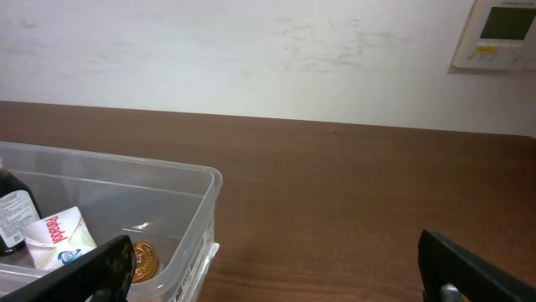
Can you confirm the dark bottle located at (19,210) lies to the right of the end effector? no
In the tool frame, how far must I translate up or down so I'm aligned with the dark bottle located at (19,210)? down by 9.8 cm
